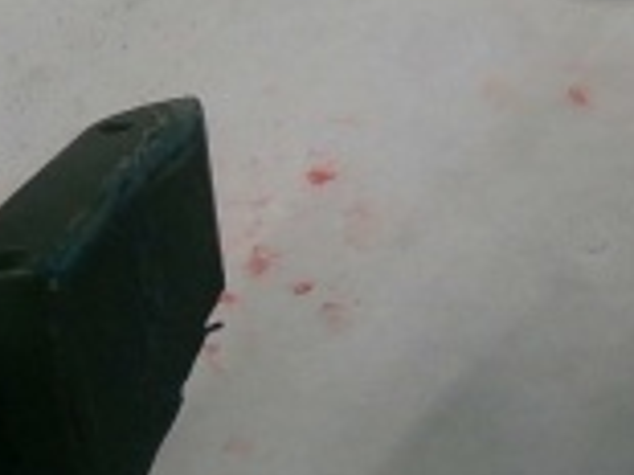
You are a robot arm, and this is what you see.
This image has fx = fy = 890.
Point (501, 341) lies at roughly 12.7 centimetres from the camera.
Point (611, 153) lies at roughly 13.8 centimetres from the camera.
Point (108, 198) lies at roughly 8.8 centimetres from the camera.
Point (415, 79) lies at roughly 15.6 centimetres from the camera.
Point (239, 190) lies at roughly 15.5 centimetres from the camera.
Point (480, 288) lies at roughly 13.3 centimetres from the camera.
